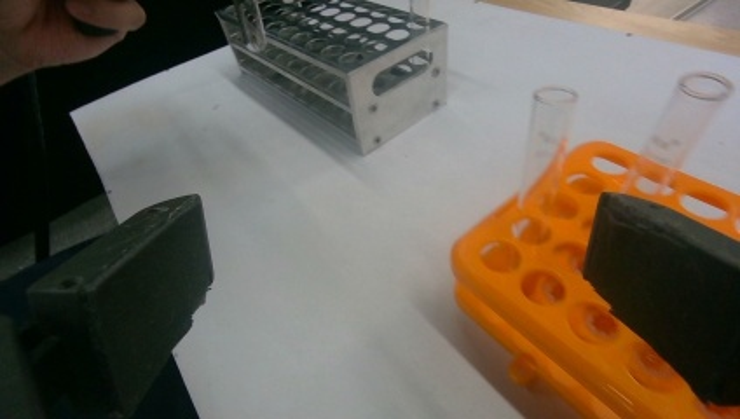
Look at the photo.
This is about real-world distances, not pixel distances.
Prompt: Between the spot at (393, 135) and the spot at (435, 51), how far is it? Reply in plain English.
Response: Between the spot at (435, 51) and the spot at (393, 135), the distance is 7.5 cm.

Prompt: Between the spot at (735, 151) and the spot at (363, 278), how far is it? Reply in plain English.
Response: Between the spot at (363, 278) and the spot at (735, 151), the distance is 27.0 cm.

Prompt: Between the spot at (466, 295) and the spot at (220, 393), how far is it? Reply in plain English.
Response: Between the spot at (220, 393) and the spot at (466, 295), the distance is 13.8 cm.

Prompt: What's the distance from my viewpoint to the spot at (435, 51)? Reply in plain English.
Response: The spot at (435, 51) is at a depth of 30.8 cm.

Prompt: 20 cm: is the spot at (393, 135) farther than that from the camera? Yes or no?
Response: Yes.

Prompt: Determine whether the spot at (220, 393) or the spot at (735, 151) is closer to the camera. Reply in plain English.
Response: When the spot at (220, 393) and the spot at (735, 151) are compared by distance to the camera, the closer is the spot at (220, 393).

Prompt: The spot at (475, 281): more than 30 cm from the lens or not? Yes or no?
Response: No.

